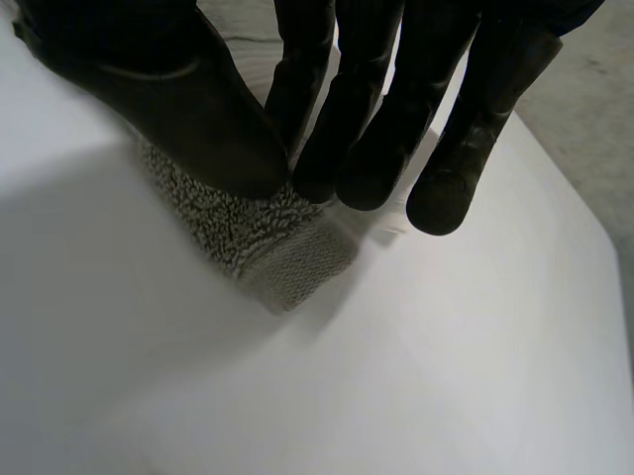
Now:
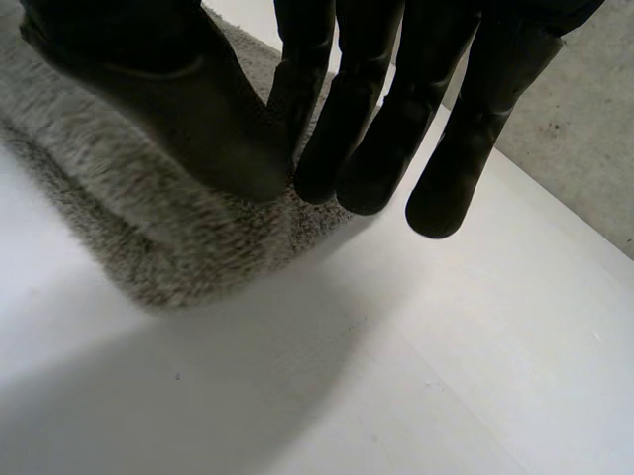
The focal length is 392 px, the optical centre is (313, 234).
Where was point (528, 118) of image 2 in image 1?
out of view
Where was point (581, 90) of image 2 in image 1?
out of view
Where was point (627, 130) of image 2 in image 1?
out of view
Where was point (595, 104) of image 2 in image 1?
out of view
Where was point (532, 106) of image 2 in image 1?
out of view
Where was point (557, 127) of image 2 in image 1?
out of view
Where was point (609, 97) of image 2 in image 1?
out of view
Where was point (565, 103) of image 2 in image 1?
out of view
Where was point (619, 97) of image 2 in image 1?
out of view
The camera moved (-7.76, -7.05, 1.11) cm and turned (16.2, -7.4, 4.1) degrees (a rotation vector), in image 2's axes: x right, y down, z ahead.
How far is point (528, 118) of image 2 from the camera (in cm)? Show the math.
In image 1: out of view, so can't triangulate
Depth ≈ 60.7 cm
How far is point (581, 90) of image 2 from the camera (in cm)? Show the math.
In image 1: out of view, so can't triangulate
Depth ≈ 55.9 cm
